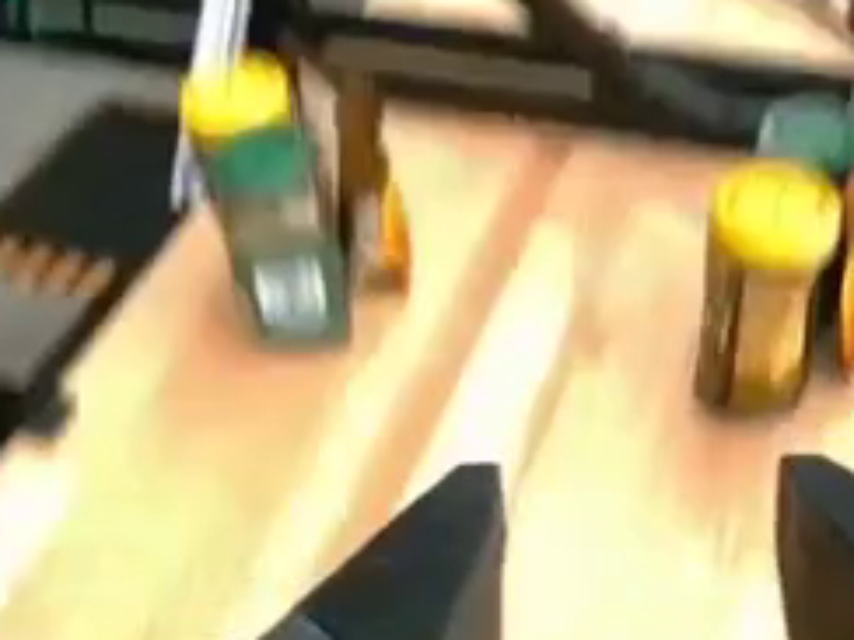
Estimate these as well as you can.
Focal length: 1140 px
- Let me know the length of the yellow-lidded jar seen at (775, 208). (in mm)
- around 105 millimeters
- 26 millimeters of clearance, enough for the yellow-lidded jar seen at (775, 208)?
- no
